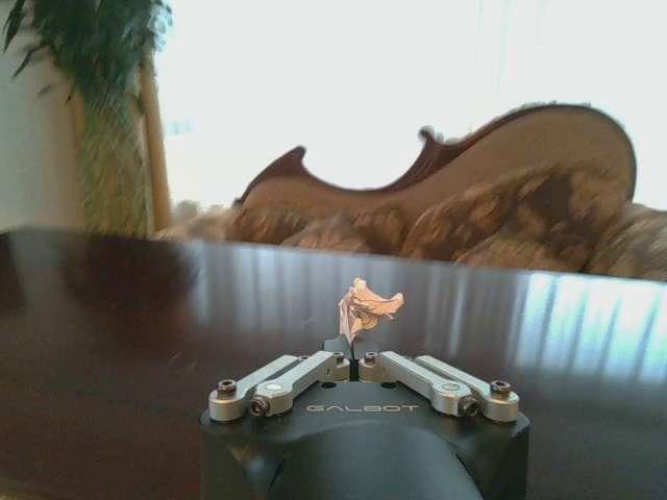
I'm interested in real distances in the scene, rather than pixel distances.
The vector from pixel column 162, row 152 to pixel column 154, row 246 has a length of 7 ft.
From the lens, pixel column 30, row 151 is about 8 ft away.
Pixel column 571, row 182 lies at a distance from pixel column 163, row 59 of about 8 ft.
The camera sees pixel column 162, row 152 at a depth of 9 ft.
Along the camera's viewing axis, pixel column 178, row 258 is 2 ft out.
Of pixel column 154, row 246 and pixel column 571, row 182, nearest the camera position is pixel column 154, row 246.
